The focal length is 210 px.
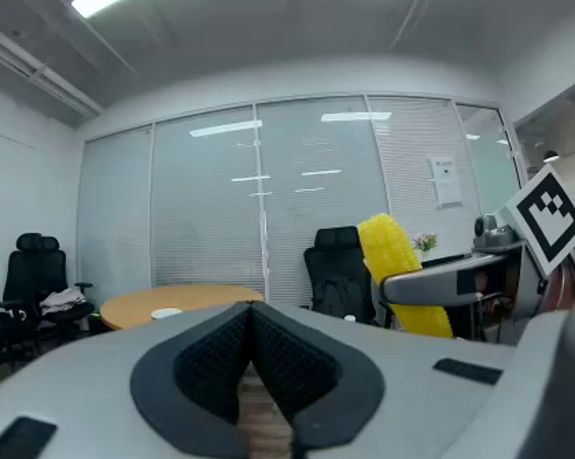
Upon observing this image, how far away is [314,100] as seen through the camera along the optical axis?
1.789m

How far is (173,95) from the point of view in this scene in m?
1.742

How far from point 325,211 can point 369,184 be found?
0.471 m

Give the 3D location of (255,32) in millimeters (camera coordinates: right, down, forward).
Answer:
(-274, -2307, 1771)

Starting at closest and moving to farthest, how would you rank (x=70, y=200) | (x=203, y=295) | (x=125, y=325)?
(x=125, y=325) → (x=203, y=295) → (x=70, y=200)

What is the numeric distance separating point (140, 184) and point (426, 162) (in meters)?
2.836

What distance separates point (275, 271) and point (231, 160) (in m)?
1.057

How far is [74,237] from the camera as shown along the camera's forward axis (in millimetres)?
1669

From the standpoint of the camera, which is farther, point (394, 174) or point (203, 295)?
point (394, 174)

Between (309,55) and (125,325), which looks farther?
(309,55)

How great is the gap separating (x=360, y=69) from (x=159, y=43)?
7.332 feet

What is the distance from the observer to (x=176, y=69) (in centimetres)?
174.3

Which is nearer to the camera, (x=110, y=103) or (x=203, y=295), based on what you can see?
(x=203, y=295)

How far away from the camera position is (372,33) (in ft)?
5.949

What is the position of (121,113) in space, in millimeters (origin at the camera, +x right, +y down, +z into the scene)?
(-1935, -1362, 1714)

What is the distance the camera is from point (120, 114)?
171.5 cm

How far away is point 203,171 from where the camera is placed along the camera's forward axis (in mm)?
1739

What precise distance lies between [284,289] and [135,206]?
1.657m

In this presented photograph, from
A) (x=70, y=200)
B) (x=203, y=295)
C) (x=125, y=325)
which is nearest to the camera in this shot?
(x=125, y=325)

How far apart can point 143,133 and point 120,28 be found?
4.593 feet

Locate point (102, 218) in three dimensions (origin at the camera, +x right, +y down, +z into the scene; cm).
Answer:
(-198.2, -6.3, 169.8)

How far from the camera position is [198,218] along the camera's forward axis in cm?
172.9

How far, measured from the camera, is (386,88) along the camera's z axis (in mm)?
1816
